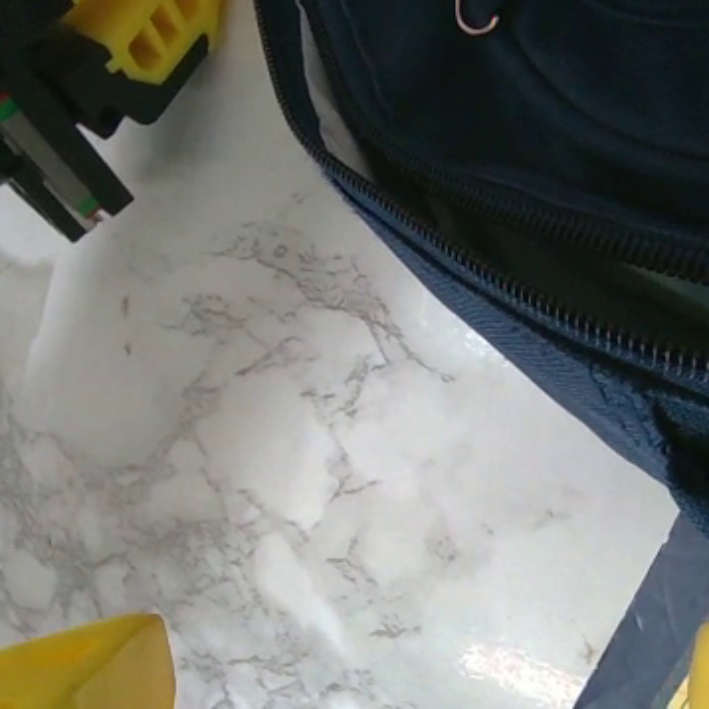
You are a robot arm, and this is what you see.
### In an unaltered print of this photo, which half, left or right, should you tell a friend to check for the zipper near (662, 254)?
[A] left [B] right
B

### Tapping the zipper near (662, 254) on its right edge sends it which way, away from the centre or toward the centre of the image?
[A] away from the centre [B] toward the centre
B

